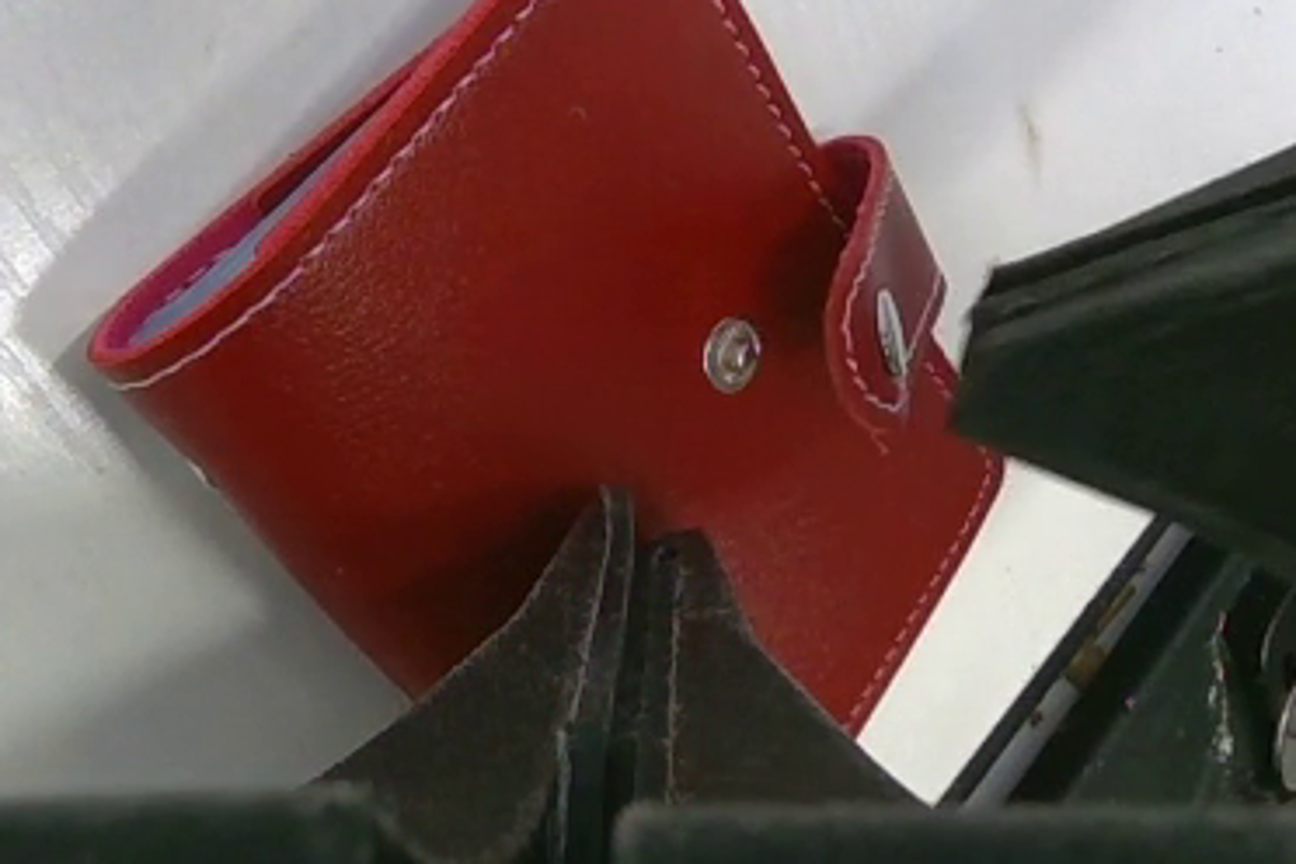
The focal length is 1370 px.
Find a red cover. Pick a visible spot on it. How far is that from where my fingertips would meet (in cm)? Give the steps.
Where the fingertips would meet: pixel (657, 562), depth ≈ 14.9 cm
Red cover: pixel (472, 318), depth ≈ 12.9 cm
Forward = object depth - fingertip depth = 12.9 - 14.9 = -2.0 cm
Right of the fingertips ≈ -1.7 cm
Down from the fingertips ≈ -2.5 cm
Total distance = sqrt(forward^2 + right^2 + down^2) = sqrt((-2.0)^2 + (-1.7)^2 + (-2.5)^2) = 3.6 cm
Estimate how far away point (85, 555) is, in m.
0.122
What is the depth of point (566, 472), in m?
0.141
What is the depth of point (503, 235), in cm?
13.0
